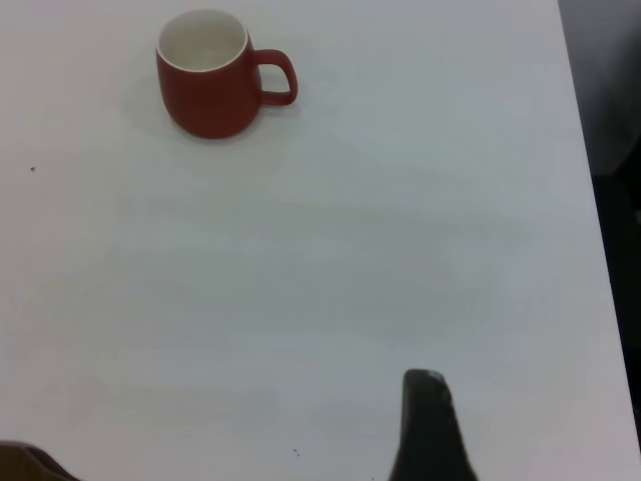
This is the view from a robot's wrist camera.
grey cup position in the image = not visible
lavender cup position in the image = can't see any lavender cup
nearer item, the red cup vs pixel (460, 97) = the red cup
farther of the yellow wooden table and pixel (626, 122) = yellow wooden table not found
